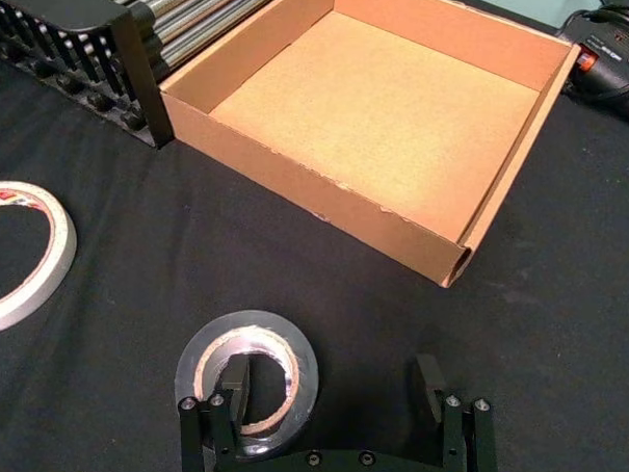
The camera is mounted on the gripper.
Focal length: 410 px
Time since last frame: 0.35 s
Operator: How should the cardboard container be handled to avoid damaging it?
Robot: Gently, without crushing its thin walls.
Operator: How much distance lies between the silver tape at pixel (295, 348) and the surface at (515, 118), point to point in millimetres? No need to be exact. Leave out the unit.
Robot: 228
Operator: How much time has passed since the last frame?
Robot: 0.35 s
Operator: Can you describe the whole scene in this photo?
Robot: An open, empty cardboard box sits near the top, beside a black frame with metal rollers. Two rolls of tape lie nearby, one at the left edge and one at the bottom, where a black gripper's finger overlaps it. Part of a black device with a cable and a red switch shows in the top right corner.
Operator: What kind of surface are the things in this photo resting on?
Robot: They are resting on a surface covered with black fabric.
